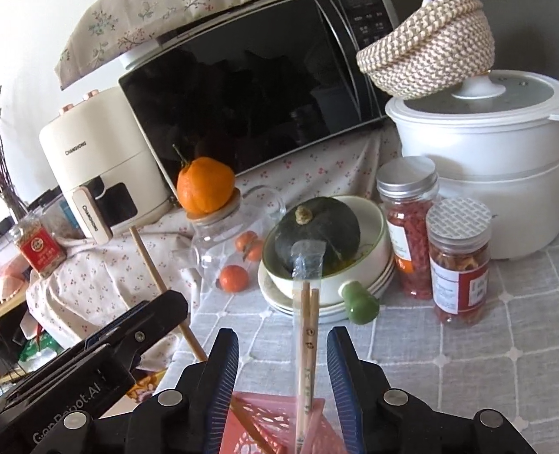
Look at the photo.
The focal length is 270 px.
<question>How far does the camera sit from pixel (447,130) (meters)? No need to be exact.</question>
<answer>Roughly 0.26 meters.</answer>
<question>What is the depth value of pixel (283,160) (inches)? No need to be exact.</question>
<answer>Roughly 22 inches.</answer>
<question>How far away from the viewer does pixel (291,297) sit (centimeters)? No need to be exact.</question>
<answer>Roughly 34 centimeters.</answer>
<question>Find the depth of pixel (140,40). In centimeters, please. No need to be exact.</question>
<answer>Roughly 37 centimeters.</answer>
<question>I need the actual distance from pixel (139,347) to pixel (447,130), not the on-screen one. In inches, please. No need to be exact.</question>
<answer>Roughly 12 inches.</answer>
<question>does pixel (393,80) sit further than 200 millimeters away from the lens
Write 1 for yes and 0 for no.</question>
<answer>1</answer>
